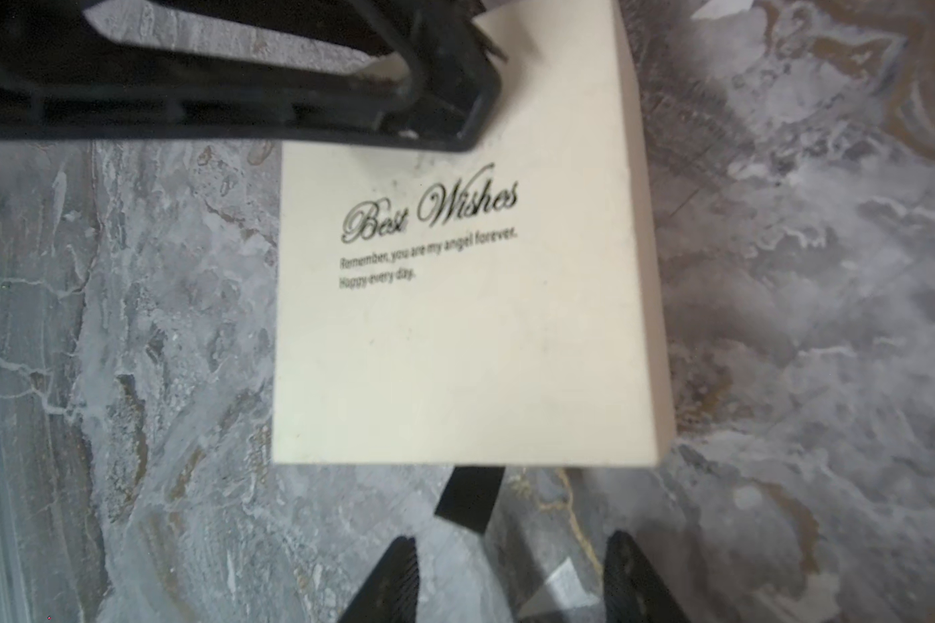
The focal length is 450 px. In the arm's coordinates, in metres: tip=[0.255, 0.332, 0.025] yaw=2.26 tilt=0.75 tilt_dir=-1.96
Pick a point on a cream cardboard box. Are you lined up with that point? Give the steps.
Cream cardboard box: pixel (471, 330)
Going straight down, the gripper lands at: (536, 548)
Offset right in the picture ≈ -0.002 m
Offset up in the picture ≈ 0.045 m
Picture right, in the arm's axes = (cos(yaw), sin(yaw)) = (cos(2.26), sin(2.26)) = (-0.636, 0.772)
Picture up, in the arm's axes = (-sin(yaw), cos(yaw)) = (-0.772, -0.636)
Move = offset right × picture right + offset up × picture up = -0.002 × (-0.636, 0.772) + 0.045 × (-0.772, -0.636) = (-0.033, -0.030) m
Target = tip + move = (0.255, 0.332) + (-0.033, -0.030) = (0.222, 0.302) m
Distance to move = √((-0.033)² + (-0.030)²) = 0.045 m
Lined up (within 0.02 m)? 0.045 ≥ 0.02, so no
